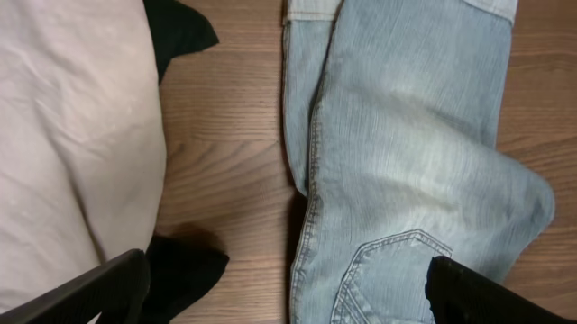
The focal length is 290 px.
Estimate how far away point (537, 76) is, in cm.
35.5
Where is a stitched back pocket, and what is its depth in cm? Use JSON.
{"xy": [381, 298], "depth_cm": 31.4}
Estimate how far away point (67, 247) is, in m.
0.23
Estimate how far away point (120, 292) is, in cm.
8.0
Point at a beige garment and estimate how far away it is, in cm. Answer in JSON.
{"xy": [83, 151], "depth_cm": 23.9}
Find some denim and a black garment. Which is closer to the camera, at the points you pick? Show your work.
Denim: pixel (419, 196), depth ~ 31.1 cm
Black garment: pixel (183, 34), depth ~ 27.3 cm
Compare the depths: 27.3 < 31.1
Closer: black garment
